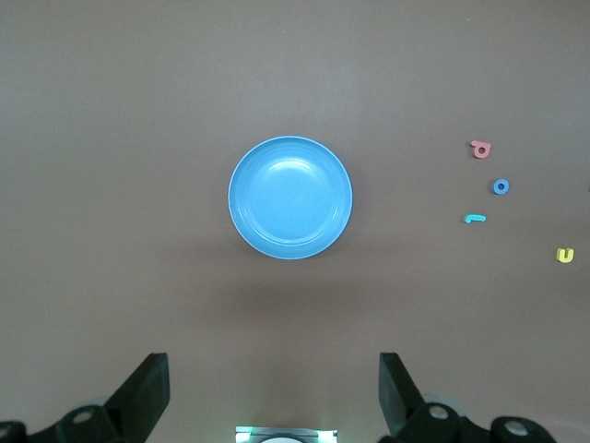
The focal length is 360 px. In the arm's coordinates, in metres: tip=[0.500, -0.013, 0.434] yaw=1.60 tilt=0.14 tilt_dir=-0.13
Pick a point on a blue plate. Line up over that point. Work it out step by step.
Blue plate: at (290, 198)
Going straight down, the gripper lands at: (297, 204)
Gap right in the picture ≈ -0.010 m
Gap up in the picture ≈ 0.009 m
Picture right, in the arm's axes = (cos(yaw), sin(yaw)) = (cos(1.60), sin(1.60)) = (-0.029, 1.000)
Picture up, in the arm's axes = (-sin(yaw), cos(yaw)) = (-1.000, -0.029)
Move = gap right × picture right + gap up × picture up = -0.010 × (-0.029, 1.000) + 0.009 × (-1.000, -0.029) = (-0.009, -0.010) m
Goal = tip + move = (0.500, -0.013) + (-0.009, -0.010) = (0.491, -0.023) m
Distance to move = √((-0.009)² + (-0.010)²) = 0.013 m
Lined up before the move (within 0.02 m)? 0.013 < 0.02, so yes
